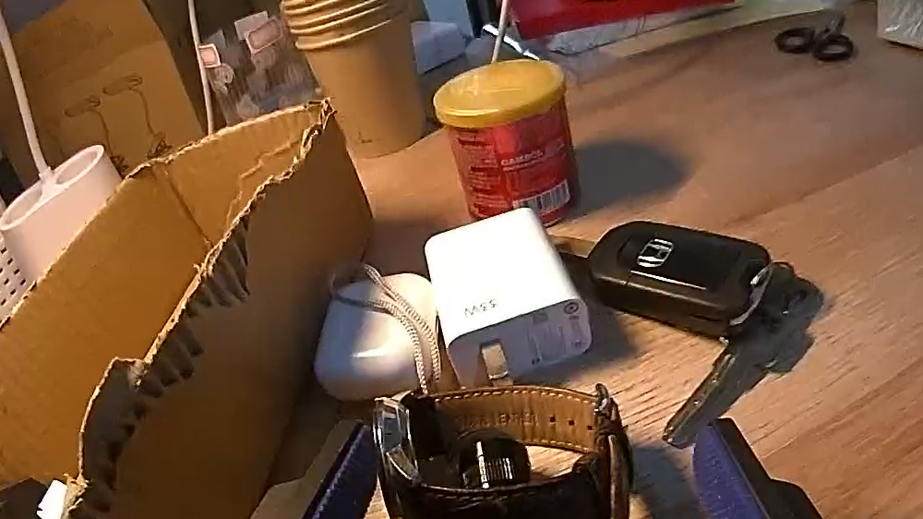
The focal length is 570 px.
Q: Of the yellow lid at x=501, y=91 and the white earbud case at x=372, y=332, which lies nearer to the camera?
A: white earbud case
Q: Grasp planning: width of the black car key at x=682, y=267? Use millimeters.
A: 36
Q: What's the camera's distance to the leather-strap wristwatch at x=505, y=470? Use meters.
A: 0.145
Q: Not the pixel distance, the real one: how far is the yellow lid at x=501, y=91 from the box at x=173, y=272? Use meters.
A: 0.193
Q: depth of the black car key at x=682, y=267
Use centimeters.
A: 19.0
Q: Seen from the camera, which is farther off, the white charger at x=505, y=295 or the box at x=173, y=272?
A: box
